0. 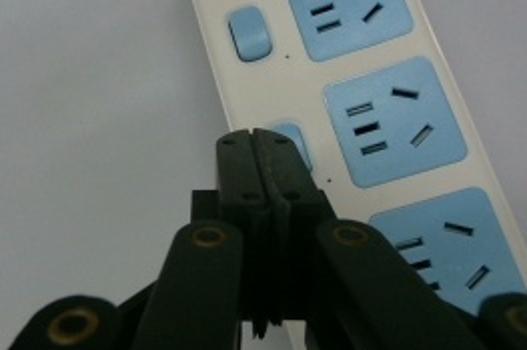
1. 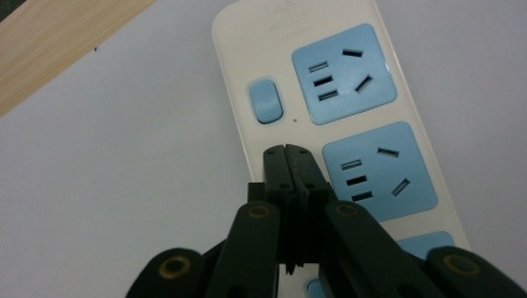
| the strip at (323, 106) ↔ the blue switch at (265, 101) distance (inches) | 1.0 |
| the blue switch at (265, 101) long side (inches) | 0.8 |
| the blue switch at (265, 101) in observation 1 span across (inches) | 0.5 |
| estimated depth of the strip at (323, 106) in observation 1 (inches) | 4.3 |
